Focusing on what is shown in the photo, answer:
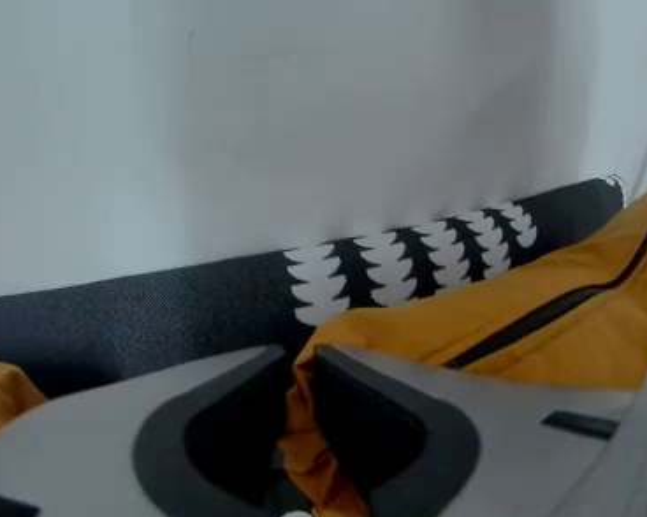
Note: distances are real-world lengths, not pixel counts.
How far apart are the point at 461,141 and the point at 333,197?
0.136 meters

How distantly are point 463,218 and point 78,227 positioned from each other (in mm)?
358

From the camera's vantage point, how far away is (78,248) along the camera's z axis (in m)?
0.161

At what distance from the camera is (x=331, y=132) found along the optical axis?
178 millimetres

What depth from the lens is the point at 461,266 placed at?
252mm

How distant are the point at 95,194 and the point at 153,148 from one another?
0.192 feet

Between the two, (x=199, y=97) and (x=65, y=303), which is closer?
(x=199, y=97)

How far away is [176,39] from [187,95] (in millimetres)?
35

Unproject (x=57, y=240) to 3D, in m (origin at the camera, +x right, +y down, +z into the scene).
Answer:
(-0.211, -0.007, 0.149)

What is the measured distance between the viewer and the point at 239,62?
0.127 meters

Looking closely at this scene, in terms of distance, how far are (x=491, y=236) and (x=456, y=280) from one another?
0.069 meters

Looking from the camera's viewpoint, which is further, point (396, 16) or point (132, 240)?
point (132, 240)

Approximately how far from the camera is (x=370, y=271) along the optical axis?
0.227 m

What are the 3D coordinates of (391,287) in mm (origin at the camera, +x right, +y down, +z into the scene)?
(58, 25, 231)

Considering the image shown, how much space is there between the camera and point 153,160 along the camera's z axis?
0.146 metres

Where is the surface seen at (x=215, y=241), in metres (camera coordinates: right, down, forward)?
(-0.088, -0.012, 0.203)

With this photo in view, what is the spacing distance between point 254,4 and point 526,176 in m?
0.357

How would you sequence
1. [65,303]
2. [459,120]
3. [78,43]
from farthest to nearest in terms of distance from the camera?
1. [459,120]
2. [65,303]
3. [78,43]

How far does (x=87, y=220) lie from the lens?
0.496 feet

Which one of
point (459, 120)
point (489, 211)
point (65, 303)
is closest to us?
point (65, 303)

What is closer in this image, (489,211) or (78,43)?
(78,43)

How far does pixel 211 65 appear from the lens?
12.3 centimetres

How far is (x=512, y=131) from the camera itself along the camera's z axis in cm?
24.0
